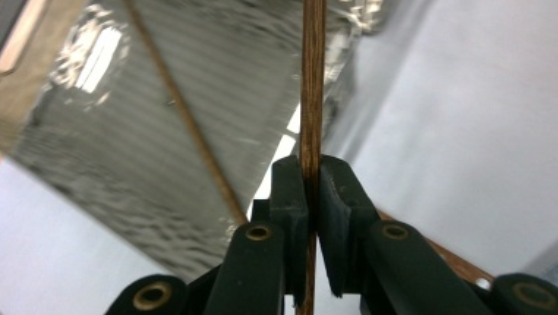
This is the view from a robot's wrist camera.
Compute the depth of the rippled bin at pixel x=109, y=160 in camera coordinates.
Answer: 26.8 cm
What distance is there between the surface at x=182, y=145 and the rippled bin at pixel x=109, y=160?
Answer: 7.0 cm
What's the difference between how far the surface at x=35, y=50 is and how far the surface at x=369, y=293 is from the camera?
Answer: 20.6 cm
Now find how far the surface at x=126, y=43 is from the surface at x=78, y=185.
Answer: 13.6 cm
the depth at the surface at x=81, y=271?
Answer: 26.1 cm
Compare the depth of the surface at x=78, y=185 and the surface at x=182, y=145. Which is farther?
Answer: the surface at x=182, y=145
Estimate the distance that separates the surface at x=369, y=293 and the surface at x=35, y=50.
Answer: 33.4 cm
From the camera, how far is the surface at x=57, y=224?
Answer: 27.3 cm
